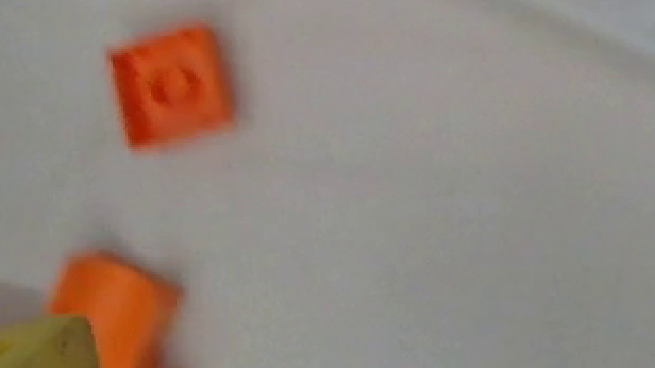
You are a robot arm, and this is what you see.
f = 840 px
Operator: Would the gripper, opening to 5 cm, be wide enough for the orange brick at column 173, row 92? Return a boolean.
Robot: True
Operator: Should the orange brick at column 173, row 92 be moved right or left so that it lands in the horizontal middle of the photo?
Robot: right
